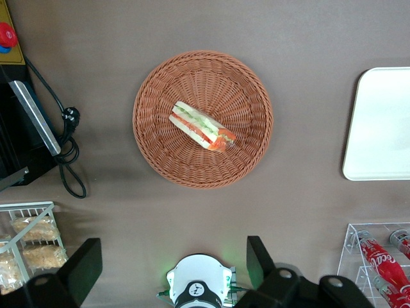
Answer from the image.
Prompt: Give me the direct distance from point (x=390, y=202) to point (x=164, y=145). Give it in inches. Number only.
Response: 23.9

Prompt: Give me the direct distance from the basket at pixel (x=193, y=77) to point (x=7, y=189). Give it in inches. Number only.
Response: 21.9

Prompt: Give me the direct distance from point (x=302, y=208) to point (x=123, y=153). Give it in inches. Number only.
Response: 19.0

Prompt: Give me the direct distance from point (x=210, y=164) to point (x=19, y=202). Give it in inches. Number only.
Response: 20.3

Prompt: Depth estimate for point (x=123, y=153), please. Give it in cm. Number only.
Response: 60.3

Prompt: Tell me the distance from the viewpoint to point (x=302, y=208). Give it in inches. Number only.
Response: 25.8

